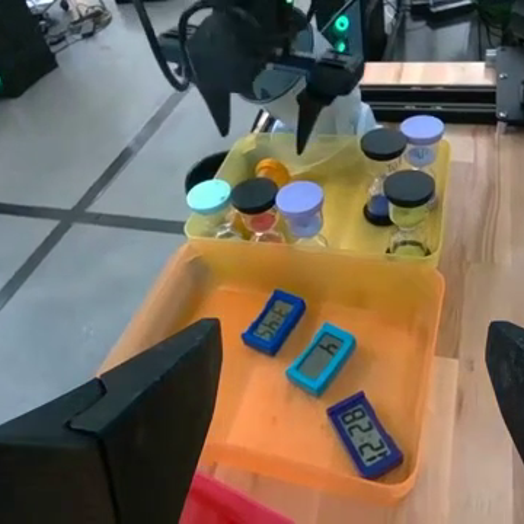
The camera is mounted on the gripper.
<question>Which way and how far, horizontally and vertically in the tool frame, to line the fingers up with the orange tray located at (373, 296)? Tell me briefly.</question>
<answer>The gripper should go 3.9 centimetres right and 12.4 centimetres down.</answer>
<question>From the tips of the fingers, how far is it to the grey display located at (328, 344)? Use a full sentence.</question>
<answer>Right now, the grey display located at (328, 344) is 32.0 centimetres from the gripper tips.</answer>
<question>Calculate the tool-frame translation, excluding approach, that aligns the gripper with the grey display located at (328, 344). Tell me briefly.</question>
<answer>Shift 0.4 centimetres left and 15.5 centimetres down.</answer>
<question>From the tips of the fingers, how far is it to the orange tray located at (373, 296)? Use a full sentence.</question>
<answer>Right now, the orange tray located at (373, 296) is 34.2 centimetres from the gripper tips.</answer>
